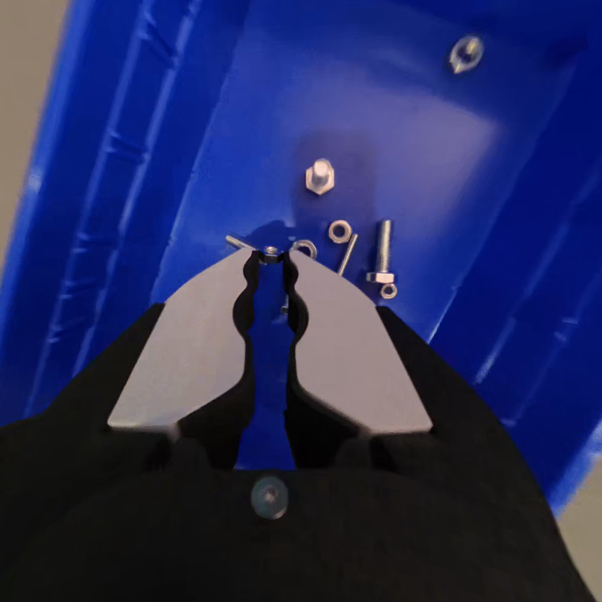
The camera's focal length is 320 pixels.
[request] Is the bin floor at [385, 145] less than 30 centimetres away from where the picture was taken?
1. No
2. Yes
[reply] 2
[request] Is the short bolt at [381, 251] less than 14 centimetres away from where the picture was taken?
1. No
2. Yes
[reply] 1
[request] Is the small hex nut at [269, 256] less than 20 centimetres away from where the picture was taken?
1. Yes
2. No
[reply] 1
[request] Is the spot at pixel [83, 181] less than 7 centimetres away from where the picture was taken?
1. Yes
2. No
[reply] 2
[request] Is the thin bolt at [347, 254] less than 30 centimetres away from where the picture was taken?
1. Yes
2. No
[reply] 1
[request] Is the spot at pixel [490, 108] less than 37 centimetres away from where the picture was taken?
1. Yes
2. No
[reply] 1
